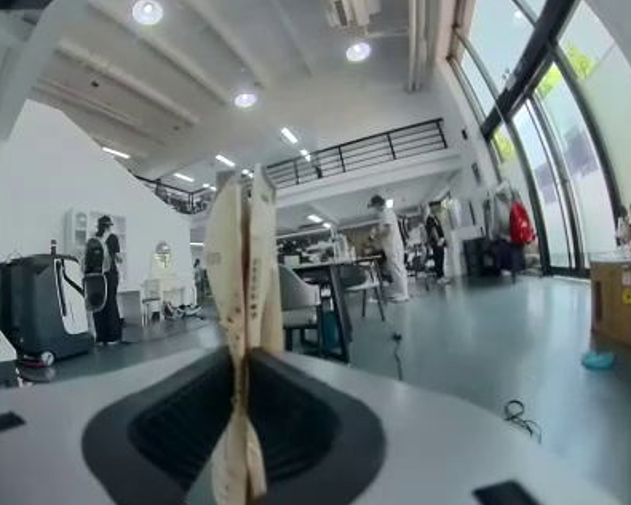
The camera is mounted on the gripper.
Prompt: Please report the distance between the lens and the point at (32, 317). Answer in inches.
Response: 46.9 in.

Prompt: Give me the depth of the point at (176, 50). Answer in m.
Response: 4.046 m.

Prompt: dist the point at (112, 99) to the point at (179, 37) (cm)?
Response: 311.8 cm.

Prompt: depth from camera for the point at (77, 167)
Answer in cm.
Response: 247.4 cm.

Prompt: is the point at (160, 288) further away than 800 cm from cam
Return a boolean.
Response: False

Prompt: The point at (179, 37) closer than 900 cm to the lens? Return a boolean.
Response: True

